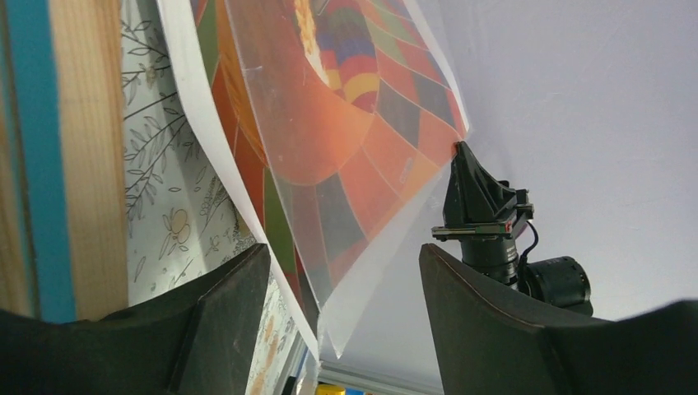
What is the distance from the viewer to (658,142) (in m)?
0.435

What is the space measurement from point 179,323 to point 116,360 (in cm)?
1.8

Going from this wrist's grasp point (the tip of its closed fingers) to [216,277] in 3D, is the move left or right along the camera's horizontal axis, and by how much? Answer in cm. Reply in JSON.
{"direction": "left", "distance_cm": 3.6}

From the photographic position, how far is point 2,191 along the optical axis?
6.8 centimetres

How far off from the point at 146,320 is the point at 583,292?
16.86 inches

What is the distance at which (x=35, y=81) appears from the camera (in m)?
0.064

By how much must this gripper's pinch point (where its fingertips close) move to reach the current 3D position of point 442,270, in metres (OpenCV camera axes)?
(0.031, 0.003, -0.038)

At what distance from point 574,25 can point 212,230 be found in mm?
438

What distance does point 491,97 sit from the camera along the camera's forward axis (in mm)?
443

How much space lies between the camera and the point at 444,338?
0.109 metres

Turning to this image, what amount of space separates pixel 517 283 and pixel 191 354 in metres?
0.378

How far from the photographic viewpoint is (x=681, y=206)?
0.466m

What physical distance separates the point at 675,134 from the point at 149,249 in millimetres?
566

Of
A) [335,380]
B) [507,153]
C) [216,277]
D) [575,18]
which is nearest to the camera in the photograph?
[216,277]

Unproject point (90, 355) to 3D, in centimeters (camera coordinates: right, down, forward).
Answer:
(-3.6, 2.1, 4.8)

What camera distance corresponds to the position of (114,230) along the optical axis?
79 mm

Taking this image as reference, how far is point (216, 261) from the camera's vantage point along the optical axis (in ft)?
0.577

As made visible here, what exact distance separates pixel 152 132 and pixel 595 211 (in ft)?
1.836

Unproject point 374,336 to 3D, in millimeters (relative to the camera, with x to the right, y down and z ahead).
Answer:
(48, 267, 695)

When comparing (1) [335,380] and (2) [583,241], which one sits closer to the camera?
(2) [583,241]

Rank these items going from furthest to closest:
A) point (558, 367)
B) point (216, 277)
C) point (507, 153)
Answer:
1. point (507, 153)
2. point (216, 277)
3. point (558, 367)

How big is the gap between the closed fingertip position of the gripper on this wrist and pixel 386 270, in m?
0.476

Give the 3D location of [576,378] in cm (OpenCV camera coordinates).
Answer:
(3.4, 2.6, 5.2)

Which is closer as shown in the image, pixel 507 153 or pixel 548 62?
pixel 548 62

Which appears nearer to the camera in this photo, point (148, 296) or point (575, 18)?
point (148, 296)

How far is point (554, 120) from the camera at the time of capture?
1.454 feet

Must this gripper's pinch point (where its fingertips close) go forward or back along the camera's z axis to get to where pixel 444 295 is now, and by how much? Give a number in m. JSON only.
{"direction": "back", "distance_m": 0.041}
